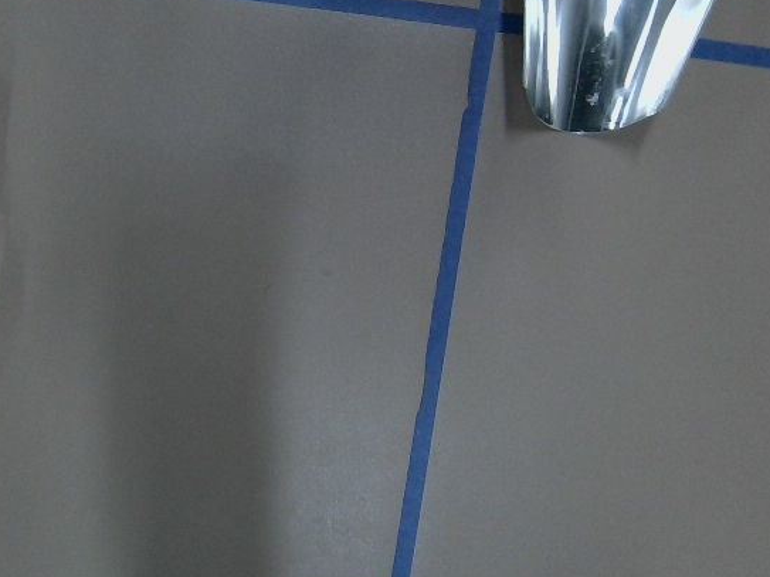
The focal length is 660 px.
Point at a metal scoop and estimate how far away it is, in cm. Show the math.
Location: (614, 23)
Opposite edges: (525, 43), (692, 43)
Span in pixels = 692 - 525 = 167 px
Real span ~ 7.5 cm
Depth = focal length * real span / span in pixels = 660 * 7.5 / 167 = 29.6 cm
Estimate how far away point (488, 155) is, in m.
0.335
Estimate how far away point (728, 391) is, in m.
0.341
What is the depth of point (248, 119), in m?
0.337
